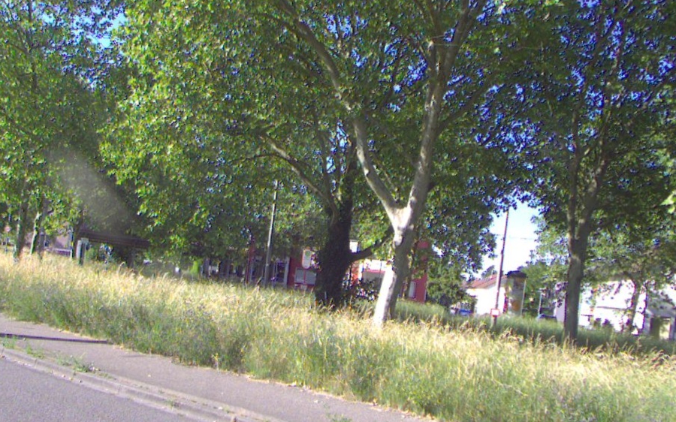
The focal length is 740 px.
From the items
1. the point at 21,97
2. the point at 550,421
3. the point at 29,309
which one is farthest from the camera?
the point at 21,97

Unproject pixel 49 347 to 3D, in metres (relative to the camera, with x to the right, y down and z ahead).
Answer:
(-4.70, 2.13, 11.56)

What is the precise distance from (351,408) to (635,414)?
126 inches

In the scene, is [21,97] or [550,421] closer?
[550,421]

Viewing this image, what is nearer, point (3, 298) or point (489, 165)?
point (3, 298)

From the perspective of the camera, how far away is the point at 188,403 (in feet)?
27.7

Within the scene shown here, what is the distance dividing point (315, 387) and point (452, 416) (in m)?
2.08

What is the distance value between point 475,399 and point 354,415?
148 cm

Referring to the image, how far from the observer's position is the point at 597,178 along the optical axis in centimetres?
3026

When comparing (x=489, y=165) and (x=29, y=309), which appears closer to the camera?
(x=29, y=309)

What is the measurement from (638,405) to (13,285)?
38.7ft

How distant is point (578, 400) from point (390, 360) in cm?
343

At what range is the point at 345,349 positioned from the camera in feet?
38.3

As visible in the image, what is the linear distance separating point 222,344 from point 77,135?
52.9 feet

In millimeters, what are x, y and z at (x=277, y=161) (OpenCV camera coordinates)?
(-2927, -2264, 35476)

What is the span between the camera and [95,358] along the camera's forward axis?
434 inches

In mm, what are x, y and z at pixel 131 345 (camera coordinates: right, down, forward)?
(-3491, 2174, 12104)

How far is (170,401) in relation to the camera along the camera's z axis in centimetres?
844

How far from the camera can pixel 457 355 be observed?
9.87 m

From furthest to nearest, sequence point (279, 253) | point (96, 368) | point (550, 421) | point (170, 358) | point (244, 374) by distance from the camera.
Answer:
point (279, 253)
point (170, 358)
point (244, 374)
point (96, 368)
point (550, 421)

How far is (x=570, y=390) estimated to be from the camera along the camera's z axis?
853 centimetres

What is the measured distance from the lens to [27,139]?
25.8 metres

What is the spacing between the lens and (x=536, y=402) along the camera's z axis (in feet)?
28.7
